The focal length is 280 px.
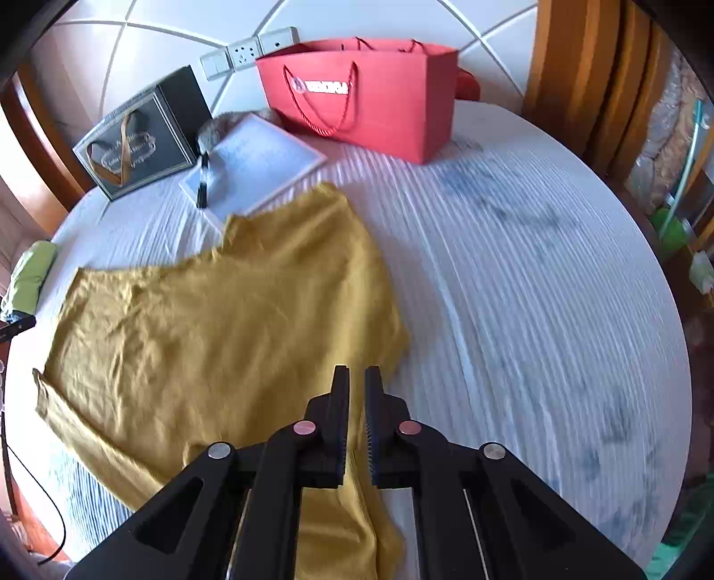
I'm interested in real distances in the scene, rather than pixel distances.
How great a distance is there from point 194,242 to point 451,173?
325 mm

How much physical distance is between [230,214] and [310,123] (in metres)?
0.177

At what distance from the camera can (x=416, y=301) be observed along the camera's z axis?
22.2cm

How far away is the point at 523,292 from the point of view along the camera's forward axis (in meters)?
0.215

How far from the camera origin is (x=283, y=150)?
32.8 cm

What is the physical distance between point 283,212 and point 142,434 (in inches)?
10.81

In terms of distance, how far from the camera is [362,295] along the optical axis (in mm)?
214

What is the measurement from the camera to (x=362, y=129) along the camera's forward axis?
30.3cm

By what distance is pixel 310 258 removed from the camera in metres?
0.247

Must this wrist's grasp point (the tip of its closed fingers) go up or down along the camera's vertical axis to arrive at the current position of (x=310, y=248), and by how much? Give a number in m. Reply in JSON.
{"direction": "up", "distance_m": 0.088}

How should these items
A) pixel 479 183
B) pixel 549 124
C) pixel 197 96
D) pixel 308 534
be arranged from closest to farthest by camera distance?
pixel 308 534 → pixel 479 183 → pixel 197 96 → pixel 549 124

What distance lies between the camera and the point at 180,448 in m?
0.175

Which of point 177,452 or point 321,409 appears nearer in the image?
point 321,409

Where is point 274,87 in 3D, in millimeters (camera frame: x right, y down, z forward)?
(-119, -318, 300)

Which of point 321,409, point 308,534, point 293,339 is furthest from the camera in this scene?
point 293,339

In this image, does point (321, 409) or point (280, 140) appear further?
point (280, 140)

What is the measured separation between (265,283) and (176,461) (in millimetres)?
184

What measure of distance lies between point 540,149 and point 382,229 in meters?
0.339

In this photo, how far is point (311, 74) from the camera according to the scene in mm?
252

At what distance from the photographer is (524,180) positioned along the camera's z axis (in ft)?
0.936

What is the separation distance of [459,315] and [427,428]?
151 millimetres

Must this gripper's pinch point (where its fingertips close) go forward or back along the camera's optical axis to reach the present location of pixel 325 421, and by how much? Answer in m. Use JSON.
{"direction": "back", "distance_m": 0.046}

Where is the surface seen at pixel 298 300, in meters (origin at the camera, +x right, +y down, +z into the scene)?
(-0.048, -0.001, 0.228)

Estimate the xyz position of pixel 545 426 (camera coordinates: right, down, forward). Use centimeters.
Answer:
(14.8, 9.7, 16.0)

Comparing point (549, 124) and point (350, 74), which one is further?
point (549, 124)

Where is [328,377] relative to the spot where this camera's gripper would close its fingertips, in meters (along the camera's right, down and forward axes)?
(-0.021, 0.018, 0.063)

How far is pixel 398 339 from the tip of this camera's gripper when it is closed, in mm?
75
